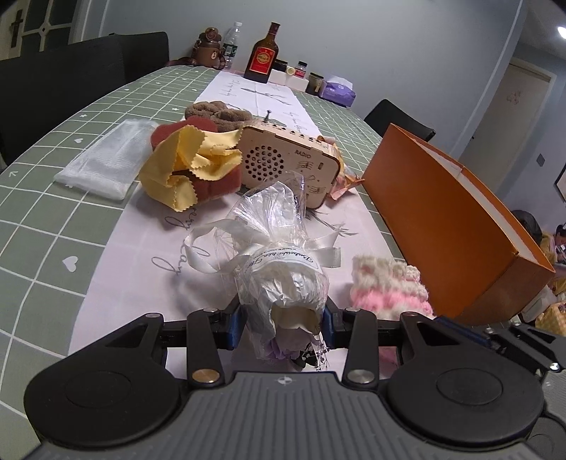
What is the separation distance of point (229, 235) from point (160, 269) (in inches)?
2.56

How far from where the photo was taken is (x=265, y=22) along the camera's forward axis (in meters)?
0.817

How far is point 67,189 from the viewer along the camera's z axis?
18.8 centimetres

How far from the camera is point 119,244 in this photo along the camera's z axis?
0.574 ft

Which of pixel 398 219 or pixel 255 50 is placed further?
pixel 255 50

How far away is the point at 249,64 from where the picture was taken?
2.676ft

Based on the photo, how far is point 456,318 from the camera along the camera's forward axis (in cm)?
21.3

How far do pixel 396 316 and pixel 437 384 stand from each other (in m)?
0.130

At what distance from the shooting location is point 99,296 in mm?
139

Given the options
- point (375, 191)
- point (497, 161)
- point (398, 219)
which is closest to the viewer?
point (398, 219)

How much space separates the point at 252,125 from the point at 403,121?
79.8 centimetres

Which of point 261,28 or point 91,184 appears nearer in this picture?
point 91,184

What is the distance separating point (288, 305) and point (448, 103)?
5.115 ft

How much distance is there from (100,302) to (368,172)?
404 mm

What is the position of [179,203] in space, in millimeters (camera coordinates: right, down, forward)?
(-85, -27, 202)

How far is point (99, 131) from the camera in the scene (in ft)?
0.915

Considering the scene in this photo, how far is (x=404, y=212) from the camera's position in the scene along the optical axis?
315 millimetres

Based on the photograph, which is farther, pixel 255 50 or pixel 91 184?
pixel 255 50

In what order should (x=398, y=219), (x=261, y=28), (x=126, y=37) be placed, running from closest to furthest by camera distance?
1. (x=398, y=219)
2. (x=126, y=37)
3. (x=261, y=28)

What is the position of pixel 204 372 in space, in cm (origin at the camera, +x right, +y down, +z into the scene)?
(-2.1, 3.6, 6.1)

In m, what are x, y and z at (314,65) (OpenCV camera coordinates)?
(0.130, -0.748, 0.977)

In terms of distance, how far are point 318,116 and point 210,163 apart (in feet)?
1.967

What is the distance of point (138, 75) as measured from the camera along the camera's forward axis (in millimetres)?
539
